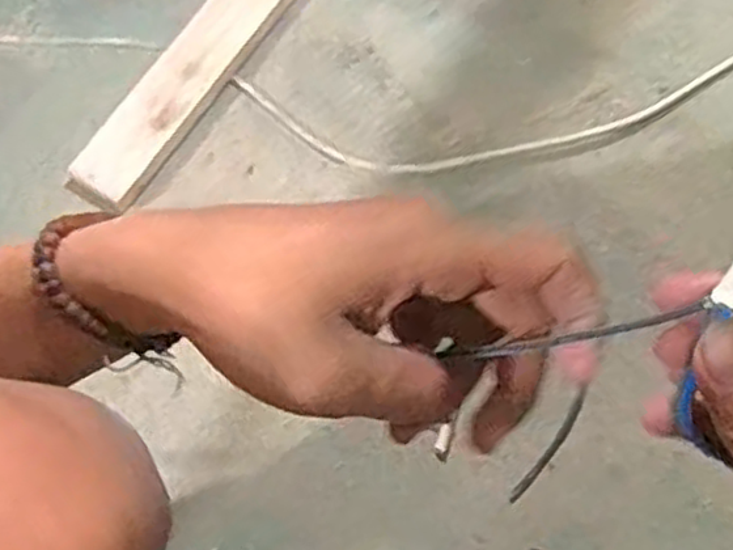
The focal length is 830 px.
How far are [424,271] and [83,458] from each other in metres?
0.111

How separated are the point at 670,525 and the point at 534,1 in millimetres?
488

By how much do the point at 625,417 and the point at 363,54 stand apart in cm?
40.4

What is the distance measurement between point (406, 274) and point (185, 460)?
0.483 metres

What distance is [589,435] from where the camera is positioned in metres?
0.654

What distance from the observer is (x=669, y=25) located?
2.558 feet

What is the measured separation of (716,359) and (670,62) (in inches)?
24.23

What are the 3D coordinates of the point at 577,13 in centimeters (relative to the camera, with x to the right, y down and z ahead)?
(19.8, -23.9, 78.4)

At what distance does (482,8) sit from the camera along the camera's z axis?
0.799 metres

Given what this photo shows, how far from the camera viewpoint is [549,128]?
0.743m

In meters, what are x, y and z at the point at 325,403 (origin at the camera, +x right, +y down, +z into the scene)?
(-0.011, 0.038, 0.237)

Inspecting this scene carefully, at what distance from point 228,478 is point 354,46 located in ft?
1.334

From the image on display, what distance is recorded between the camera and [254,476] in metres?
0.665

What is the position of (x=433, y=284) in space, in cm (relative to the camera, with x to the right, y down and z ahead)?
(2.0, 0.4, 24.3)

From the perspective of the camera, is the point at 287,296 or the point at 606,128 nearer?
the point at 287,296

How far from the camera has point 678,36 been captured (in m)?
0.776

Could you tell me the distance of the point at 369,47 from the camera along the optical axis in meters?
0.792

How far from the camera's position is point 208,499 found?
656mm

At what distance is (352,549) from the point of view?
0.638 meters
